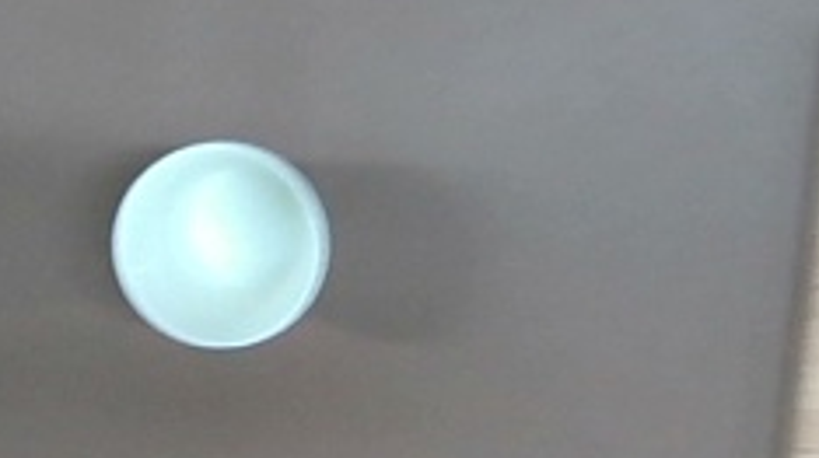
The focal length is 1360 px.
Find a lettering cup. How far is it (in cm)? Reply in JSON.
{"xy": [222, 242], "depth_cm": 57.6}
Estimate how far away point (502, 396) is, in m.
0.588
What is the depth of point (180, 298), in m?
0.569
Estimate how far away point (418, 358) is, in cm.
58.6
